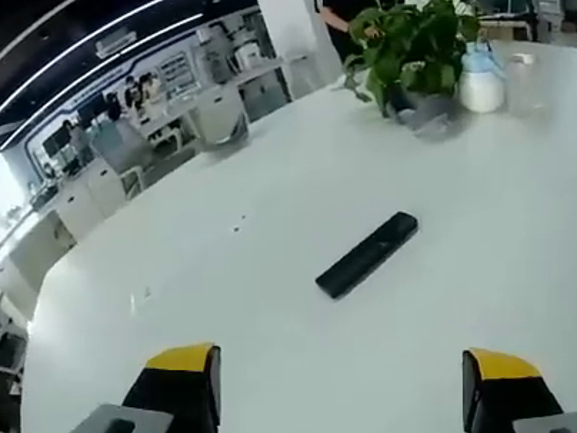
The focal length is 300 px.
Operator: Does the photo show a white table?
Robot: Yes.
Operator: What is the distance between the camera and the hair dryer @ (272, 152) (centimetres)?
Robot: I can't see the hair dryer here.
